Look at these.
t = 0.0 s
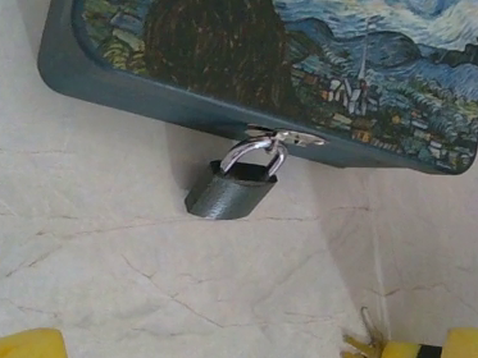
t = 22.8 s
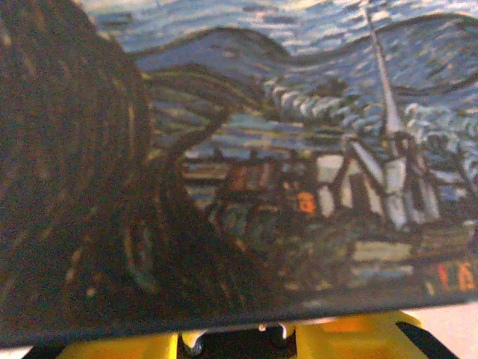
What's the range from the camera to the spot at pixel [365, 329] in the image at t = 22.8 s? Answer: 6.0 centimetres
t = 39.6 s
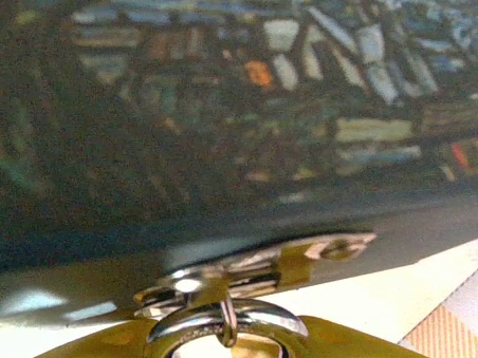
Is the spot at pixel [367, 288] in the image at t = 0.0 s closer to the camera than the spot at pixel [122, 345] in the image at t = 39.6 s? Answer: no
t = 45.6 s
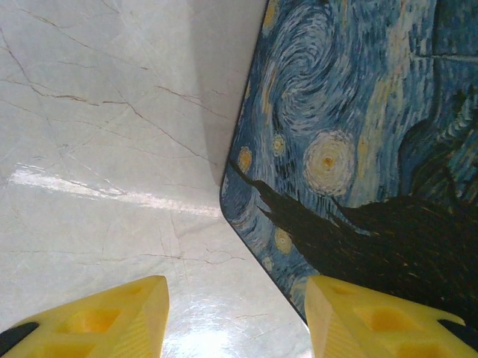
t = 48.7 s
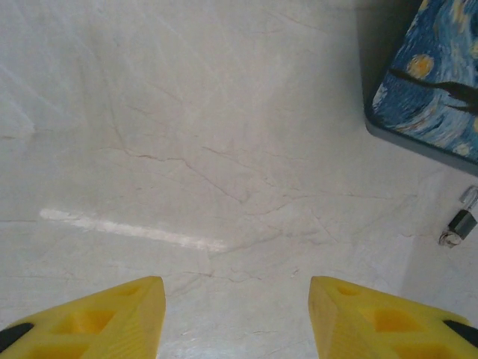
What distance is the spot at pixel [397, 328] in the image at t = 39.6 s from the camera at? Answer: 63.5 centimetres
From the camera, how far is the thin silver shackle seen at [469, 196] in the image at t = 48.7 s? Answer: 36.3 centimetres
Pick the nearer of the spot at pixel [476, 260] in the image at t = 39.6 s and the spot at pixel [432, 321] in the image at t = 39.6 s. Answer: the spot at pixel [476, 260] in the image at t = 39.6 s
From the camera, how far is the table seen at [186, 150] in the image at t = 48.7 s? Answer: 19.2 centimetres
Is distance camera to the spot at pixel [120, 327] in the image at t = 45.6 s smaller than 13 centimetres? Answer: yes
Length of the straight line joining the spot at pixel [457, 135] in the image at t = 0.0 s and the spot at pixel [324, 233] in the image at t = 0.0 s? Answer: 9.0 centimetres
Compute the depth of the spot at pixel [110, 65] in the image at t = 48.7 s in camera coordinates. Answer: 15.7 centimetres
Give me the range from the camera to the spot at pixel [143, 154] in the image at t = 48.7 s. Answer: 18.1 centimetres
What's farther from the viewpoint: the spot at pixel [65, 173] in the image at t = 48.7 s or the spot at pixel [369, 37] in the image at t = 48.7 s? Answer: the spot at pixel [369, 37] in the image at t = 48.7 s
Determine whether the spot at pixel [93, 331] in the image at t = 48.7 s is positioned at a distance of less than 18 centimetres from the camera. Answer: yes
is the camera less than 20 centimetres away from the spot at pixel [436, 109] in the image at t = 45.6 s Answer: yes
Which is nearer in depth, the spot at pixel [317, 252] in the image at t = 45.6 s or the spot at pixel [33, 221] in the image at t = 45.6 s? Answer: the spot at pixel [317, 252] in the image at t = 45.6 s
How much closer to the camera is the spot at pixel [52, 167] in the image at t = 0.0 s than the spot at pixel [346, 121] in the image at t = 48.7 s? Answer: 3.9 centimetres
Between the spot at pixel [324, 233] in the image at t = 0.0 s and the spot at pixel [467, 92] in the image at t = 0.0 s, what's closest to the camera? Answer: the spot at pixel [467, 92] in the image at t = 0.0 s
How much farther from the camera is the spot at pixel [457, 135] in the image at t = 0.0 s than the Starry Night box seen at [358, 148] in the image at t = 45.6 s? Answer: 11.6 centimetres
